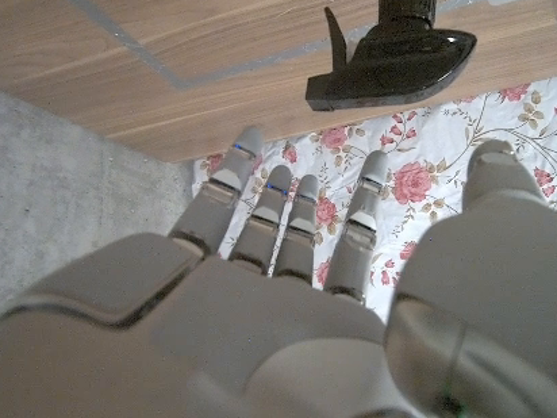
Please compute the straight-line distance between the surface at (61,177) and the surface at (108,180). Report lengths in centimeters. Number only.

8.8

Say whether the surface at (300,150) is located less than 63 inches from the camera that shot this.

yes

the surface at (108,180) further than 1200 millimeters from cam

no

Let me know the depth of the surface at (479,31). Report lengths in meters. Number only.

0.393

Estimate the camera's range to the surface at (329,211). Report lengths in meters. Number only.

0.656

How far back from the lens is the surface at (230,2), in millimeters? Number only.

346

